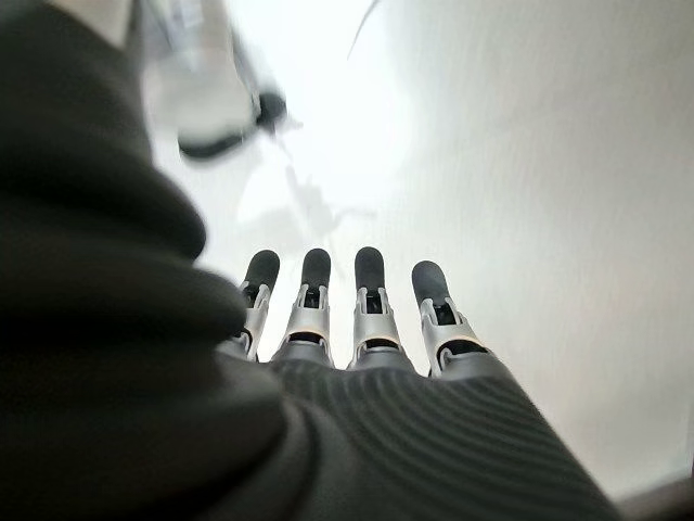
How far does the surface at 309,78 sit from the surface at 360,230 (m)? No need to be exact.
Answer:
0.24 metres.
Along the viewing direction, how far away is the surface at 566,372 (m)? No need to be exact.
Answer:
0.67 metres.
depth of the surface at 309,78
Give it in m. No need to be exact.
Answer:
0.48 metres.
